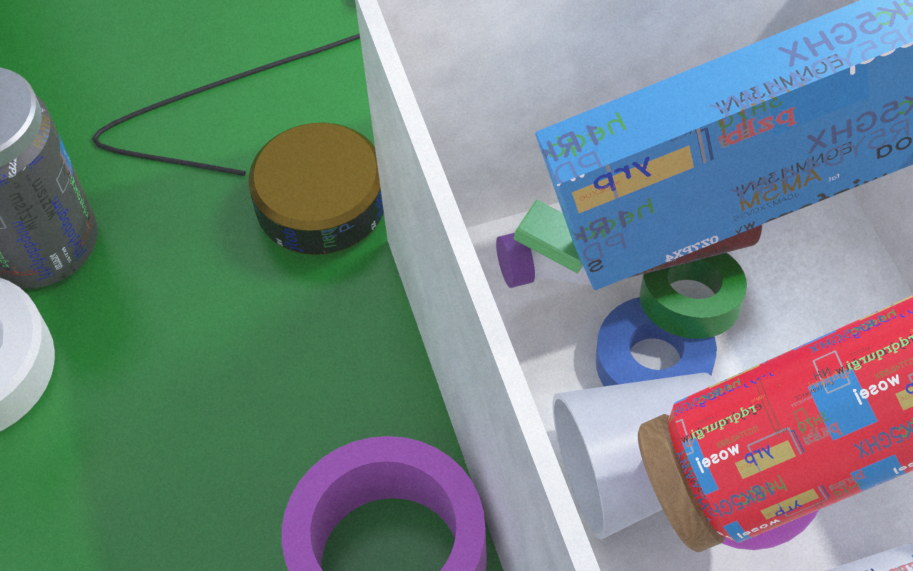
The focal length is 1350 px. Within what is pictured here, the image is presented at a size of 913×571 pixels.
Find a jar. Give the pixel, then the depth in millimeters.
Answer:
(787, 433), 561 millimeters

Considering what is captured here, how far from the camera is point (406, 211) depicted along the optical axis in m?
0.72

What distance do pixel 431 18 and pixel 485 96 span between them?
0.08 metres

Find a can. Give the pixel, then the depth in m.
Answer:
(317, 188), 0.838 m

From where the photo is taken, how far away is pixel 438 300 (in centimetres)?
68.7

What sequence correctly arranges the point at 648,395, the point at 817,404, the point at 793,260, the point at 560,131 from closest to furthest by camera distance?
the point at 817,404
the point at 560,131
the point at 648,395
the point at 793,260

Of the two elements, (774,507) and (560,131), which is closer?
(774,507)

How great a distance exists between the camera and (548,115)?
0.79 m

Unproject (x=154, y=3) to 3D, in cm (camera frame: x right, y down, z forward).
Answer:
(-21.9, -20.4, 97.8)

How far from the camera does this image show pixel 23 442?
78.9cm

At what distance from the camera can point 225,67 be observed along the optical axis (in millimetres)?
942

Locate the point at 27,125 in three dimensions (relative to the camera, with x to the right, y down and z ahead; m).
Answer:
(-0.238, -0.088, 0.749)

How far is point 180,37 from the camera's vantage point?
0.96m

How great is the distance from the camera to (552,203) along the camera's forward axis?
86.4 cm

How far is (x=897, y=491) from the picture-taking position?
75.0 centimetres

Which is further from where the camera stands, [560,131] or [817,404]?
[560,131]

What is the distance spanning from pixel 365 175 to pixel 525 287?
122 mm

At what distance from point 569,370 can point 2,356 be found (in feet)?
1.08

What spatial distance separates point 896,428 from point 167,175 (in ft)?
1.71
